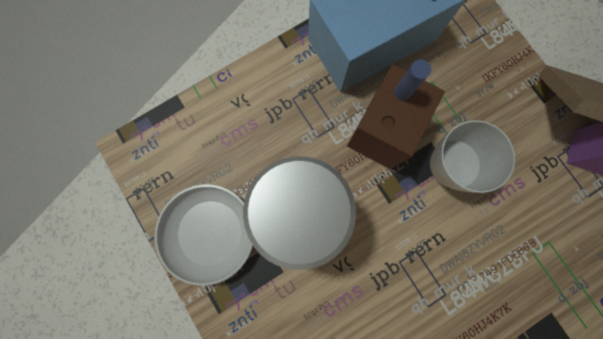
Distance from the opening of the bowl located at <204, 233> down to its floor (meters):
0.018
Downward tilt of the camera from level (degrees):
81
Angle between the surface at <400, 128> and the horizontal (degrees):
0
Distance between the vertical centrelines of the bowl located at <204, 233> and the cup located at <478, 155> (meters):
0.248
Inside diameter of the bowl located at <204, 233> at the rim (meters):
0.085
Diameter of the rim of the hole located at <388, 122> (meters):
0.011
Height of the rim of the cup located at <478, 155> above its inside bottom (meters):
0.042
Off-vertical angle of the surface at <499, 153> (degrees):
8
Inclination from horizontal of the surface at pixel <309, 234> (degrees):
0
